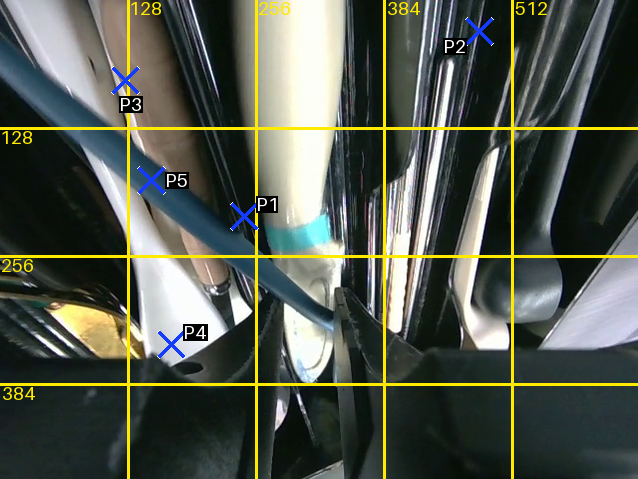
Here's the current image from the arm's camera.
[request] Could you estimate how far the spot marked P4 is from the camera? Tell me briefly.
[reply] About 12.9 cm.
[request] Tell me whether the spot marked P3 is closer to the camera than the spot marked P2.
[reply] yes
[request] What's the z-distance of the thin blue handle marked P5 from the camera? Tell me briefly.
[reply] Roughly 7.9 cm from the viewpoint.
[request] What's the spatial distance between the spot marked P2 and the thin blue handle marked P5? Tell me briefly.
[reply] About 9.7 cm.
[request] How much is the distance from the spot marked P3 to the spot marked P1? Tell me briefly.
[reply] Just about 5.1 cm.
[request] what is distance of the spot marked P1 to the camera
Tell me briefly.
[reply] It's 12.0 cm away.
